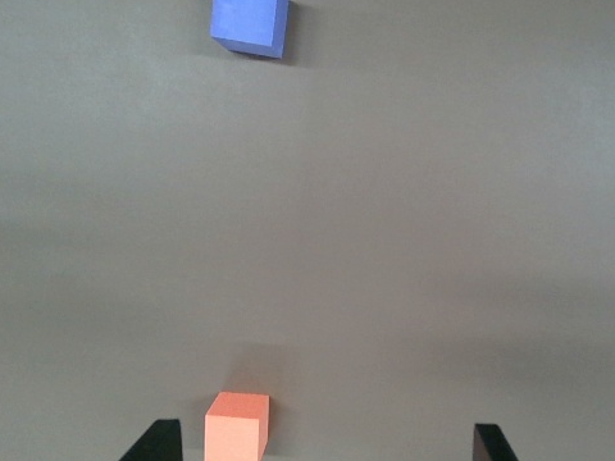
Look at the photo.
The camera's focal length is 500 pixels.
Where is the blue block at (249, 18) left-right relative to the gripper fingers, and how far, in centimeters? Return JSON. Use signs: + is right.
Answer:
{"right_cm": -10}
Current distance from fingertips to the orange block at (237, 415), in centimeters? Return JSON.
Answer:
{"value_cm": 43}
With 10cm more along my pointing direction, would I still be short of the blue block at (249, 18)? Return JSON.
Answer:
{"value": true}
